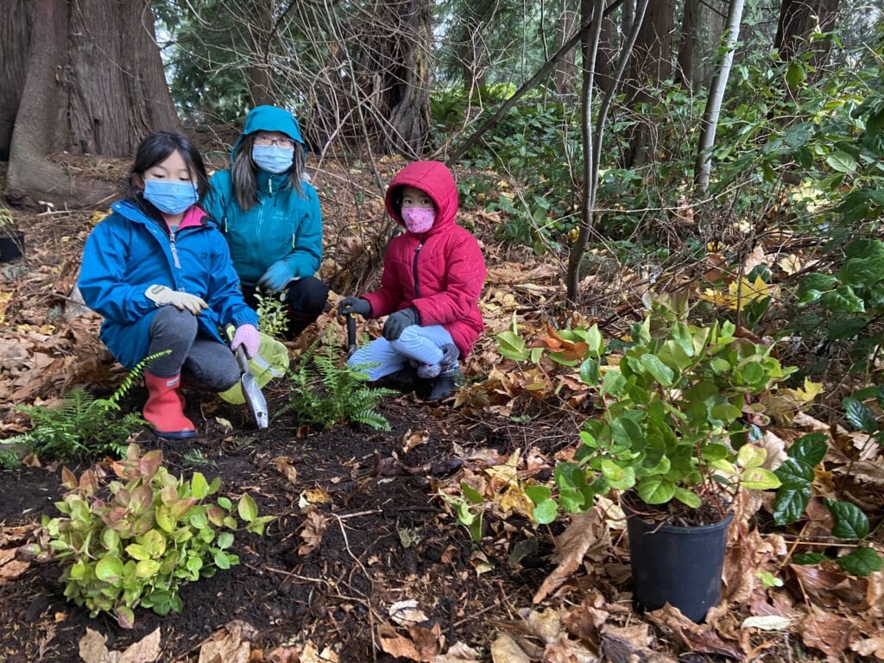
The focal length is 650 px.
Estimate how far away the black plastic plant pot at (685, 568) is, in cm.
172.9
